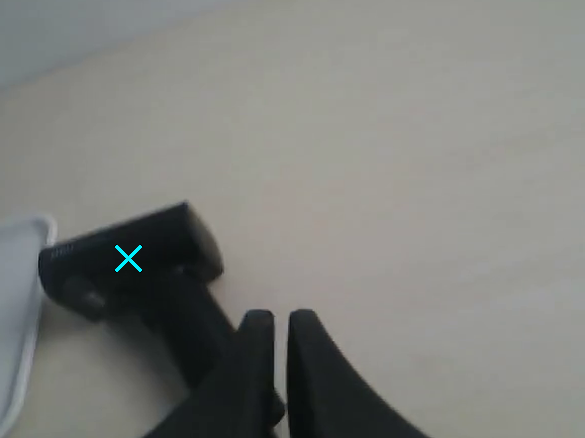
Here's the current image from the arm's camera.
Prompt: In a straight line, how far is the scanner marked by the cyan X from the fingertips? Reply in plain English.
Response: The scanner marked by the cyan X is located 19.6 centimeters from the end effector's fingertips.

